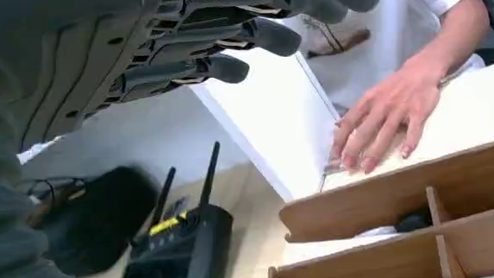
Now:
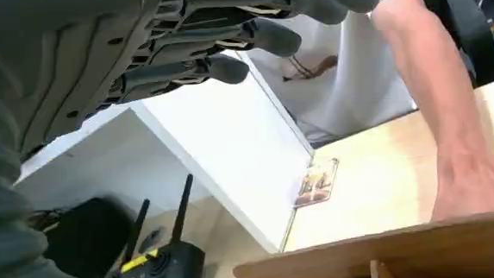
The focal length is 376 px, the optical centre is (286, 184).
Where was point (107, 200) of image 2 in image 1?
[133, 168]
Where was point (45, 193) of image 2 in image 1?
[69, 162]
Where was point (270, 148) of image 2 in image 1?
[301, 110]
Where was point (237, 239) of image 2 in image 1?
[263, 206]
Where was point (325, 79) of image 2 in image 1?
[355, 53]
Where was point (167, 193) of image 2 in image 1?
[191, 164]
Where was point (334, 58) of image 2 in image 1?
[365, 31]
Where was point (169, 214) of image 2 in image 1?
[193, 184]
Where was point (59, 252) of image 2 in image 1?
[87, 218]
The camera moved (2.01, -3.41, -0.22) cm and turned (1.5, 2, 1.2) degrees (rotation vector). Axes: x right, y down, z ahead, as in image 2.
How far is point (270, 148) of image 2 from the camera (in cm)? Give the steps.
Match in image 1: (301, 110)
Lens distortion: small
Corrected for the turn = (301, 110) rotated by (-1.5, -2, -1.2) degrees = (286, 120)
Disparity in y = 120 − 148 = -28 px
Pixels from centre = 120 − 184 = -64 px
Depth = (focal length × move down − pixels from centre × move ahead) / disparity = (376 × (-3.41) − (-64) × (-0.22)) / (-28) = (-1282.16 − 14.08) / (-28) = -1296.24 / (-28) = 46.3 cm
